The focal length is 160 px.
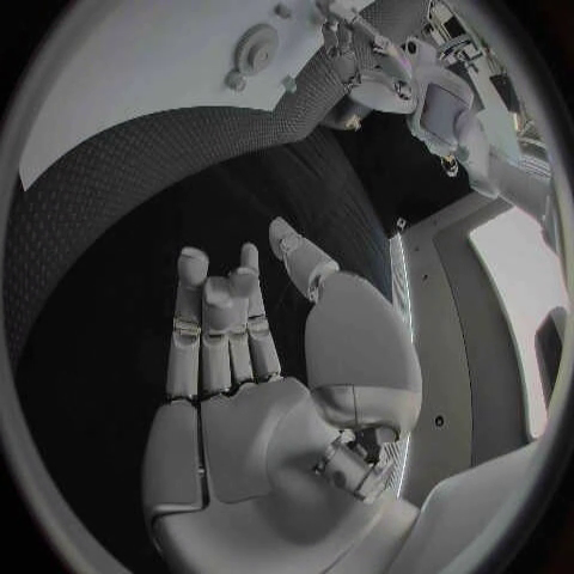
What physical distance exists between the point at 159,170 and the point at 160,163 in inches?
0.43

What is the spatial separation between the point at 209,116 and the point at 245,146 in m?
0.171

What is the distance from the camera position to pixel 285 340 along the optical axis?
0.708 metres

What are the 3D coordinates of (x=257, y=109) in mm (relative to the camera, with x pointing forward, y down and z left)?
(230, -266, 47)

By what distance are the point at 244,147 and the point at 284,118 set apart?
129 millimetres

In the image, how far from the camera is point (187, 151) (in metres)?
0.184

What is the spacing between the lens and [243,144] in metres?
0.303

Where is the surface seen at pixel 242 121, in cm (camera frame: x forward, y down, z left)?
(23.1, -24.2, 7.4)

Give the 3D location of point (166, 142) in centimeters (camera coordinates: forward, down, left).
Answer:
(13.9, -14.4, 14.5)

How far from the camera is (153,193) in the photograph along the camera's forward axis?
18.4cm

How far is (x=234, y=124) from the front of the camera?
8.79 inches

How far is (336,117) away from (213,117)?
3.998ft

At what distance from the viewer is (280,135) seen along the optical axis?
41.3 centimetres

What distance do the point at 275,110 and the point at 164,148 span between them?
0.835ft

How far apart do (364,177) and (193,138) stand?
2.791m

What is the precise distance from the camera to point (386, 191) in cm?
213.6

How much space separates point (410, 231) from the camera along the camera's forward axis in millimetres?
2130

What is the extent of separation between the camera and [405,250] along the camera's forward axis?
210.1cm
